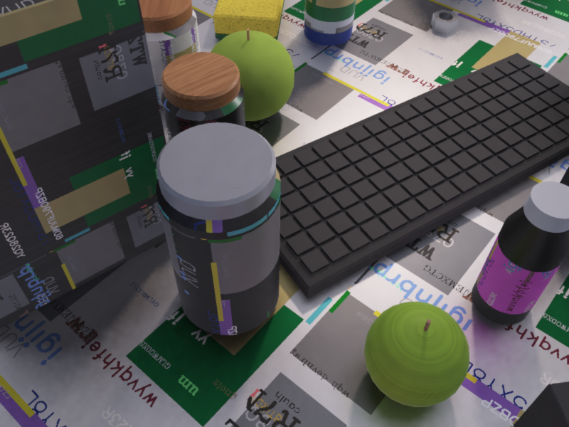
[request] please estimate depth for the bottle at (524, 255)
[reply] Around 14.1 in.
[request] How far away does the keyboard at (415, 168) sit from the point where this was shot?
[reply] Around 19.4 in.
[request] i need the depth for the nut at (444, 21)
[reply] Around 25.6 in.
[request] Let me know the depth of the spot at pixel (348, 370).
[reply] Around 15.3 in.
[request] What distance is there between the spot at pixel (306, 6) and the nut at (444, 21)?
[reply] Around 6.3 in.
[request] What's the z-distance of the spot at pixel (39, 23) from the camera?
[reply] Around 11.3 in.
